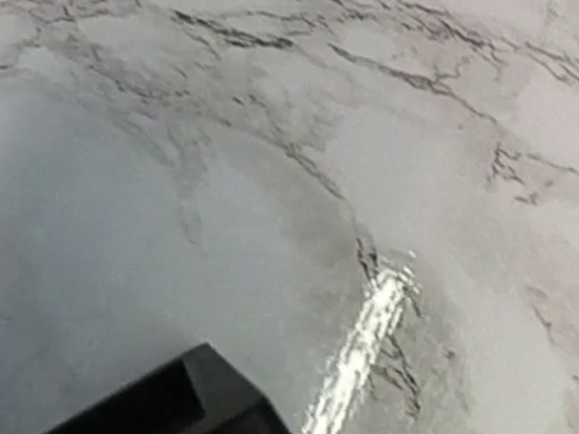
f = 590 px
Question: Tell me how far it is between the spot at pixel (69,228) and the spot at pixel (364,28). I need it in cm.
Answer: Around 9.2cm.

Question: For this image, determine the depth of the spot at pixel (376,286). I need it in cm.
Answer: Around 13.7cm.

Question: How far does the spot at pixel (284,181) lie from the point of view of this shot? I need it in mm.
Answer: Around 139mm.

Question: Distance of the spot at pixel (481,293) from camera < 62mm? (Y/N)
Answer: N.

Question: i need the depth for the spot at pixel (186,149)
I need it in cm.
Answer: Around 13.7cm.

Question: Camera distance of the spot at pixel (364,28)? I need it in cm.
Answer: Around 15.3cm.

